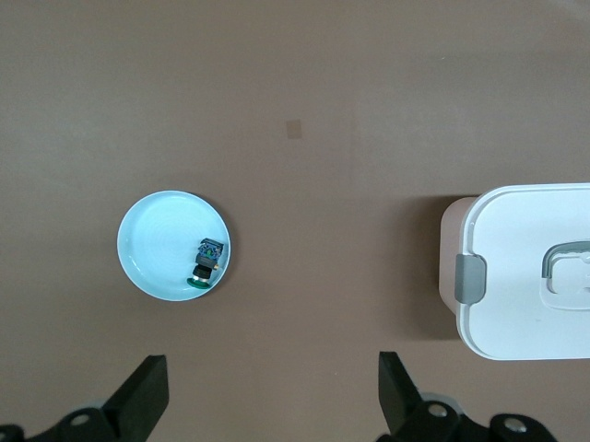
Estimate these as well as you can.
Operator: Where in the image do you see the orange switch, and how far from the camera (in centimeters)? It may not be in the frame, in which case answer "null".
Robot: null
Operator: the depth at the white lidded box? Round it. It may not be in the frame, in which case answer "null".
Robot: Judging by eye, the white lidded box is 45 centimeters from the camera.
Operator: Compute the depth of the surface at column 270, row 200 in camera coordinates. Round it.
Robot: The surface at column 270, row 200 sits 59 centimeters from the camera.
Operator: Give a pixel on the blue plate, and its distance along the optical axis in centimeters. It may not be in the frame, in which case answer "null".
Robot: column 152, row 248, 60 centimeters
